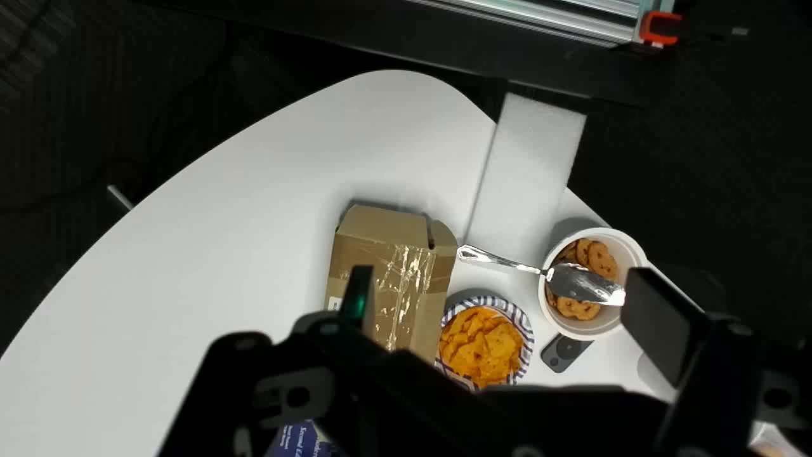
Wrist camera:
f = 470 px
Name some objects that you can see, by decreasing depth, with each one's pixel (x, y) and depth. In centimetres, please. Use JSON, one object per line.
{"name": "black smartphone", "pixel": [561, 352], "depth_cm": 68.0}
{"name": "orange chip", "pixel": [492, 368], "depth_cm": 65.3}
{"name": "orange chip", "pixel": [501, 344], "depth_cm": 64.5}
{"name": "brown cookie", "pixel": [587, 311], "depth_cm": 64.2}
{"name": "brown cookie", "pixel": [566, 306], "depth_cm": 63.9}
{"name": "brown cookie", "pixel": [601, 261], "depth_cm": 63.5}
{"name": "patterned paper bowl", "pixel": [518, 318], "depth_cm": 63.3}
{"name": "brown cookie", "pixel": [583, 245], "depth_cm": 62.7}
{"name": "white bowl", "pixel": [626, 252], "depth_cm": 62.5}
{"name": "white foam block", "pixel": [533, 148], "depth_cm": 61.1}
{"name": "metal spoon", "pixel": [575, 281], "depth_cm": 58.9}
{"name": "cardboard box", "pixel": [412, 256], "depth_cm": 55.9}

